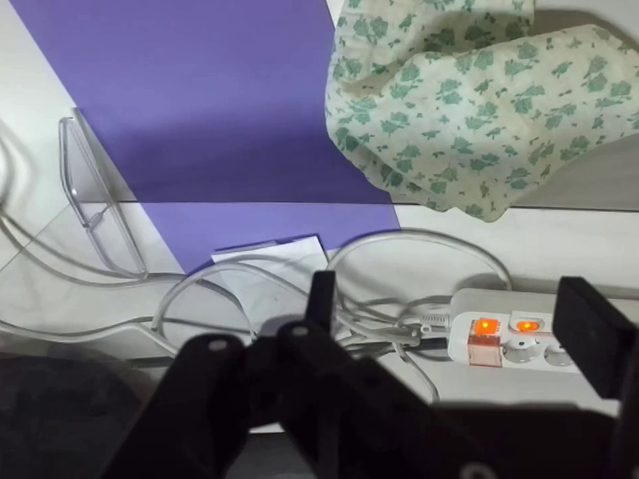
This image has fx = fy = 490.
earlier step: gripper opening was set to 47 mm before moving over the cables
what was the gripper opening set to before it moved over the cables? 47 mm
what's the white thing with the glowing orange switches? a power strip
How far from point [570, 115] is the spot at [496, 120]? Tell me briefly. About 2.3 in.
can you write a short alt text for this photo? a black gripper over a white surface with cables, a purple sheet and a floral fabric.
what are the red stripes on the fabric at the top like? it doesn't have red stripes, it has a green leafy or floral print on a pale background.
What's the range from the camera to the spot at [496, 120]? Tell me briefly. I'd say 14.2 in.
